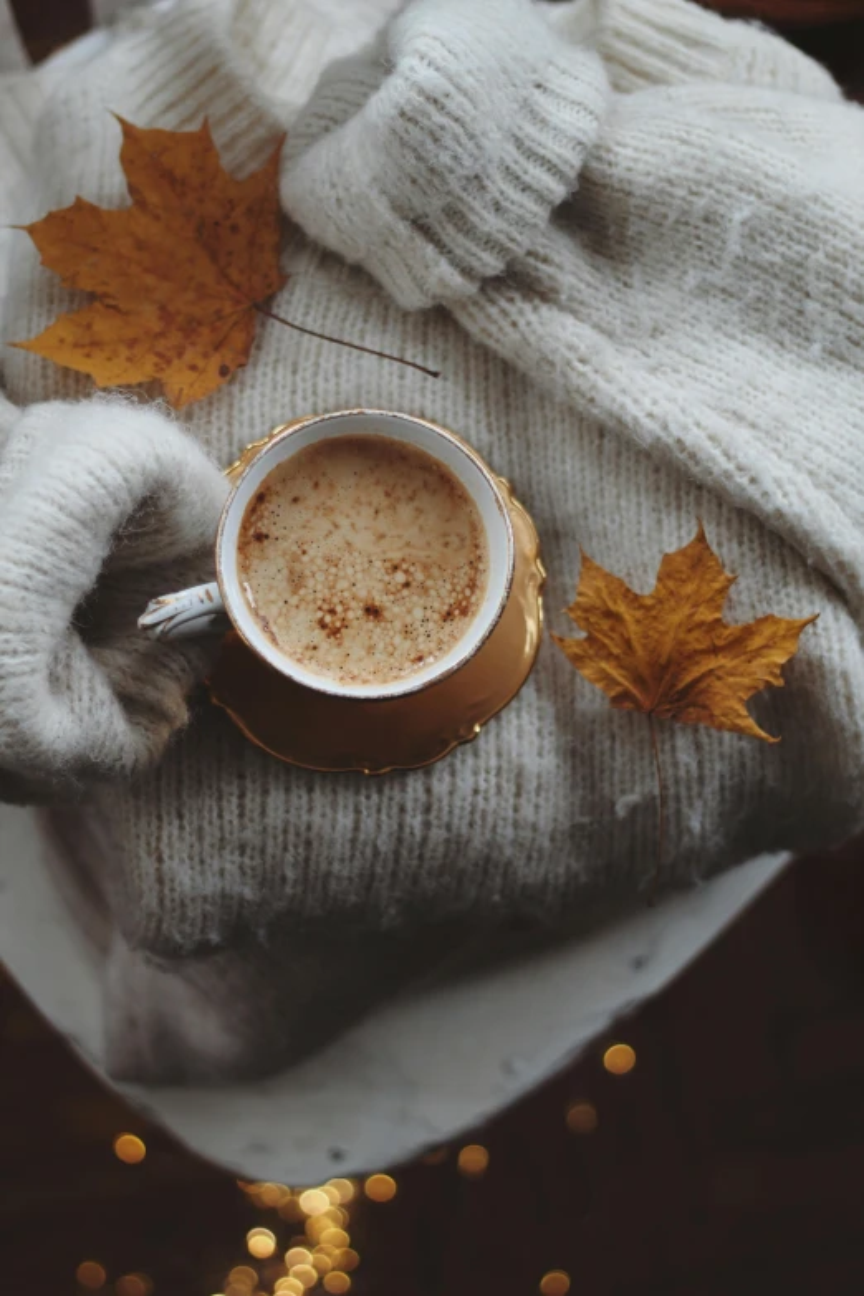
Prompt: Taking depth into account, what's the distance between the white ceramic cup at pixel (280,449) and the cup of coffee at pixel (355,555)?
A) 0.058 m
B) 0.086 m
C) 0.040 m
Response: C

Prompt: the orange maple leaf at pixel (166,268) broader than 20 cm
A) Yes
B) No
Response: B

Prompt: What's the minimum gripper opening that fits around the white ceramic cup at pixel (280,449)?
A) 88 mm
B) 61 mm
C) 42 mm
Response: A

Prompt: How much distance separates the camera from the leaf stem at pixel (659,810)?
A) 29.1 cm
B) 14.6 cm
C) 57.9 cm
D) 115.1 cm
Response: C

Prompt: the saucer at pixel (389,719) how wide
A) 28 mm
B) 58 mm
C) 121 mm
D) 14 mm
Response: C

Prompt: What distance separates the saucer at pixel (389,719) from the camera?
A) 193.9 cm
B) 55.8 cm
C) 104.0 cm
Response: B

